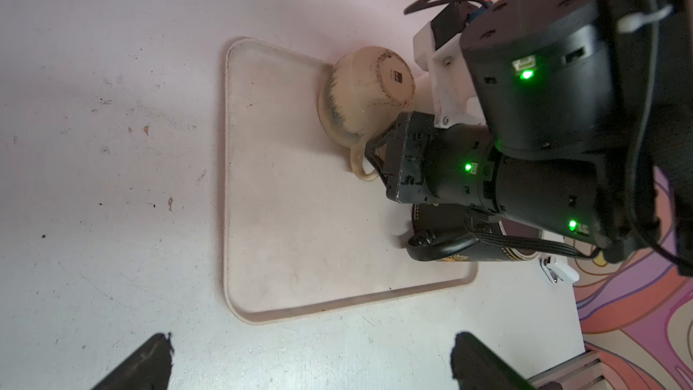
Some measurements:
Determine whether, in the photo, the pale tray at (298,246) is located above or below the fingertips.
The pale tray at (298,246) appears above the fingertips in the photo.

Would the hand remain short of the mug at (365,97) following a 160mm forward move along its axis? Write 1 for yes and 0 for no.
1

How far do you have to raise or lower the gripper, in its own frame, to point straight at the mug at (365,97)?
It's 33mm up in the gripper's frame.

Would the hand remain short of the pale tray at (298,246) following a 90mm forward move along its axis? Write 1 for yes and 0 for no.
1

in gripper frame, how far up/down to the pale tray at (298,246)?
Move the gripper 100mm down.

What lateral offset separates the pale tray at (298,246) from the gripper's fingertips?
Looks like 10mm to the left.

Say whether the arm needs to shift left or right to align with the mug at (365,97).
Easy: right.

